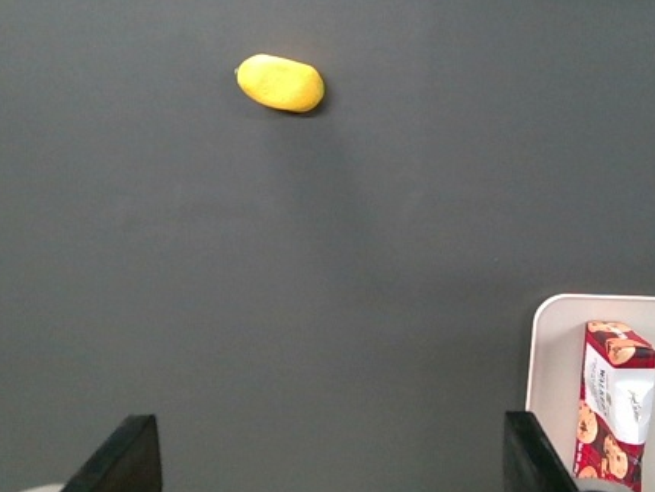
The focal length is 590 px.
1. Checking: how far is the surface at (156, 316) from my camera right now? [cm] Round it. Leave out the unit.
66
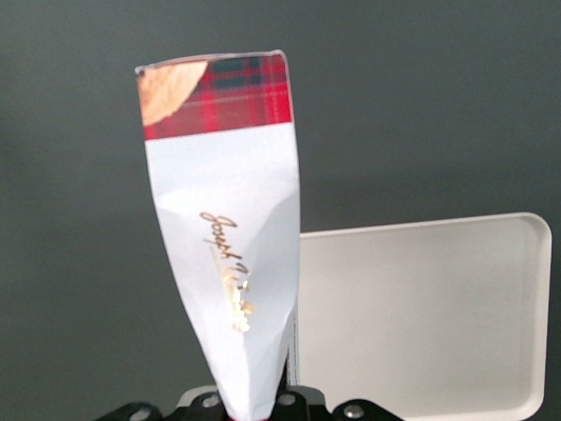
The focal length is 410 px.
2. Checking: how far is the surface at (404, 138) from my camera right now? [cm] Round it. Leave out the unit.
44
